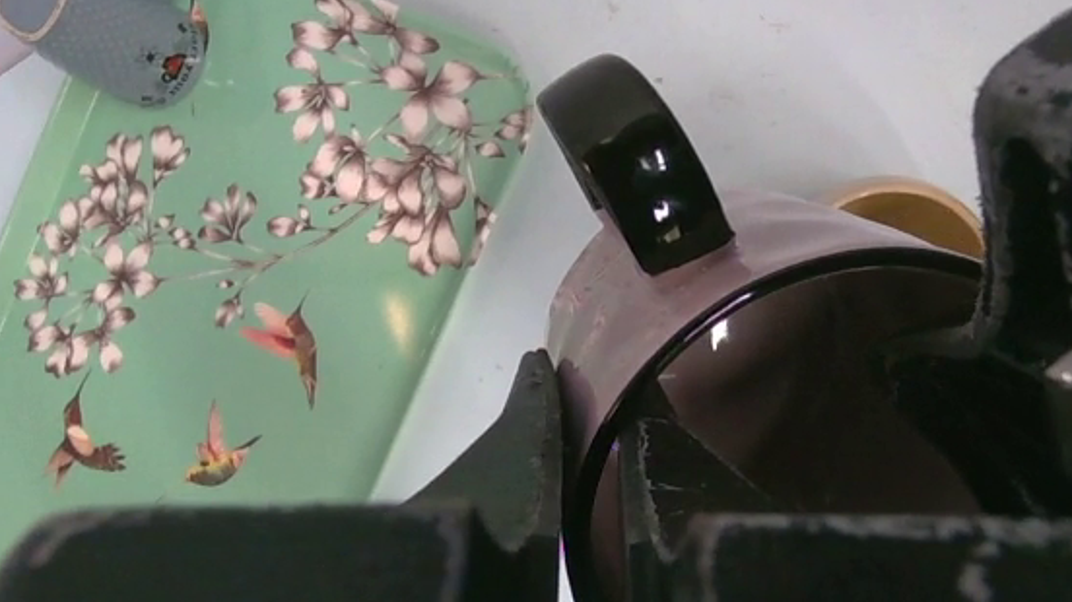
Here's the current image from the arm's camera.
With +z pointing forward from the camera, does the blue-grey mug have the lesser z coordinate compared with the dark handle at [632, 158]?
Answer:
no
Suppose a coordinate system puts the dark handle at a lower x than the blue-grey mug. Toward which image side, right or left, does x increase?
Answer:
left
An instruction says 'move ___ from the blue-grey mug to reach the dark handle' in the camera's view. Which word would make it wrong, left or right?
Answer:
left
If you resized a life-size image of the blue-grey mug to match the actual dimensions of the dark handle, would you be shrinking it?
Answer:
yes
When sorting by increasing size, is it an error if the dark handle comes later than the blue-grey mug?
Answer:
yes
